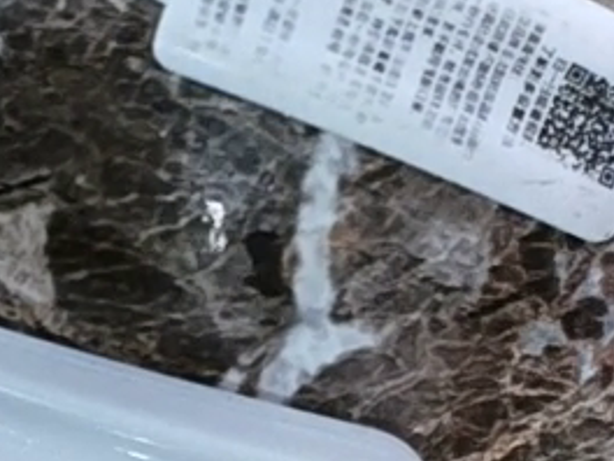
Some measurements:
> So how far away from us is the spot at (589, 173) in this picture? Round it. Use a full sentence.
From where the picture was taken, the spot at (589, 173) is about 8 cm away.
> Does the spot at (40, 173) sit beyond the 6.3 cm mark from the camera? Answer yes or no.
yes
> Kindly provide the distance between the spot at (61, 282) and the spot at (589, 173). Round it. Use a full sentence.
The estimated distance from the spot at (589, 173) to the spot at (61, 282) is 7 cm.
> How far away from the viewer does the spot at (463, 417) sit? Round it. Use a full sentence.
The photo places the spot at (463, 417) at a depth of 10 cm.
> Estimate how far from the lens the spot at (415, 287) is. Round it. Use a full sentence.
The z-distance from the camera to the spot at (415, 287) is 10 cm.
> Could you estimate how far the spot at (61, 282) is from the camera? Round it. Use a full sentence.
The photo places the spot at (61, 282) at a depth of 10 cm.
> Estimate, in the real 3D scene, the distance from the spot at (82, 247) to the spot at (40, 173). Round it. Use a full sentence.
Between the spot at (82, 247) and the spot at (40, 173), the distance is 1 cm.
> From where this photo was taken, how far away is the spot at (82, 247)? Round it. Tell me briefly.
The spot at (82, 247) sits 10 cm from the camera.
